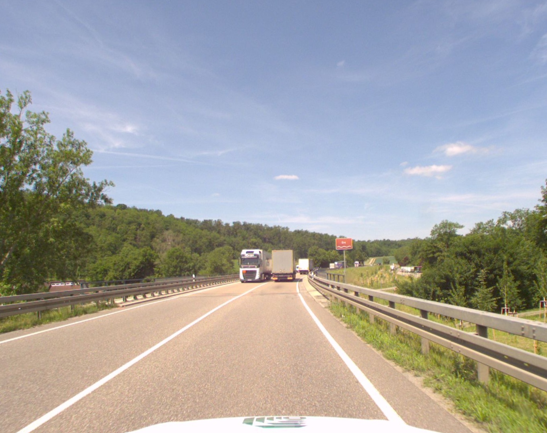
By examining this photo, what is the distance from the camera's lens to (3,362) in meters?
6.32

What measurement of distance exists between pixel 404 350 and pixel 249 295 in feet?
57.3

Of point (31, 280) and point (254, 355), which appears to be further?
point (31, 280)

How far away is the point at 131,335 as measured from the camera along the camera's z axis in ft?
29.4

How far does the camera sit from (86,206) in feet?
120

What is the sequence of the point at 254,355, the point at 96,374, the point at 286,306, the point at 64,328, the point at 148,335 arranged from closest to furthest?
the point at 96,374 < the point at 254,355 < the point at 148,335 < the point at 64,328 < the point at 286,306

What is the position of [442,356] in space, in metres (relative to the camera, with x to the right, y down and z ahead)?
(2.70, 2.21, 6.02)

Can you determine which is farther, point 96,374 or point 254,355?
point 254,355

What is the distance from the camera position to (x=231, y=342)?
26.1 feet

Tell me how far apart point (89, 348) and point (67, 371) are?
1.78 metres

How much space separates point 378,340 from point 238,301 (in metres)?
11.8

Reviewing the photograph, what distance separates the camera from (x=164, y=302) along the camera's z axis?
62.2 feet

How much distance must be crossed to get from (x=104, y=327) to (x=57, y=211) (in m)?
25.9

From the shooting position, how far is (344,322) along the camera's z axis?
10890mm

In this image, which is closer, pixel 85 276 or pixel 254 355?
pixel 254 355

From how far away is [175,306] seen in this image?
16.0m

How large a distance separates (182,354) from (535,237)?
63.2 meters

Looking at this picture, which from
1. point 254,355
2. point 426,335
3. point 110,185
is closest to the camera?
point 426,335

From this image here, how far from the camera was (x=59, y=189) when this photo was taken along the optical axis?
3092 centimetres

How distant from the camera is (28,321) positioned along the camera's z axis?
11.5 m

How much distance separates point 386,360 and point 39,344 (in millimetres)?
7103

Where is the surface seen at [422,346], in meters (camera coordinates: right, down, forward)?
(2.71, 2.33, 6.90)

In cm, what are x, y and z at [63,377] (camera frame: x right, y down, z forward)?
(-305, 228, 535)
